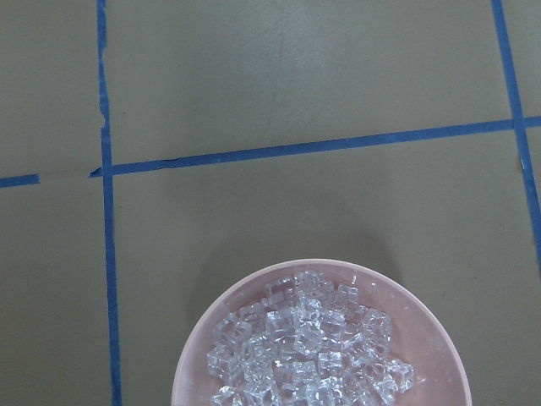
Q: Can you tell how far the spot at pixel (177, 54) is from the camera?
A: 40.5 cm
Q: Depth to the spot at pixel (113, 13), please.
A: 41.6 cm
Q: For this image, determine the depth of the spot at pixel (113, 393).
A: 37.2 cm
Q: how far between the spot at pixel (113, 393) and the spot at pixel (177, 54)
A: 34.1 cm
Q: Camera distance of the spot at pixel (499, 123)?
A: 37.6 cm
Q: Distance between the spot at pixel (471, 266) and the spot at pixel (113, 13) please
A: 44.2 cm
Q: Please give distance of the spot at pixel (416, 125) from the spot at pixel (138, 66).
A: 28.9 cm
